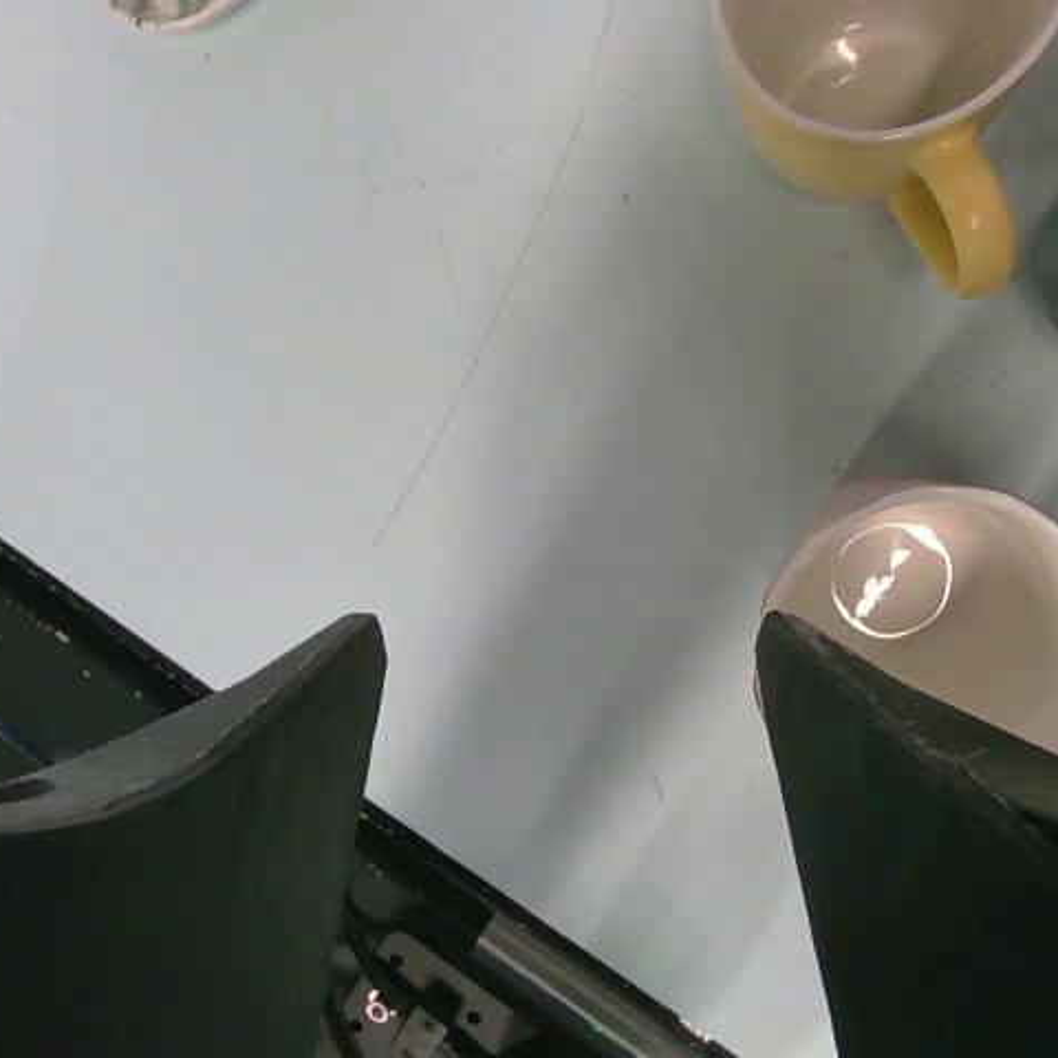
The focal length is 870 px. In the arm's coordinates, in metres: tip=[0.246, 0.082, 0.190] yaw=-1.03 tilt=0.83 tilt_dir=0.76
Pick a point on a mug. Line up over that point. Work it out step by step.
Mug: pixel (867, 98)
Spot straight below the gripper: (686, 541)
Error right in the picture ~ 0.060 m
Error up in the picture ~ 0.149 m
Picture right, in the arm's axes = (cos(yaw), sin(yaw)) = (cos(-1.03), sin(-1.03)) = (0.515, -0.857)
Picture up, in the arm's axes = (-sin(yaw), cos(yaw)) = (0.857, 0.515)
Move = error right * picture right + error up * picture up = 0.060 * (0.515, -0.857) + 0.149 * (0.857, 0.515) = (0.159, 0.025) m
Target = tip + move = (0.246, 0.082) + (0.159, 0.025) = (0.405, 0.107) m
Distance to move = sqrt(0.159**2 + 0.025**2) = 0.161 m
Already lined up (within 0.02 m)? 0.161 >= 0.02, so no
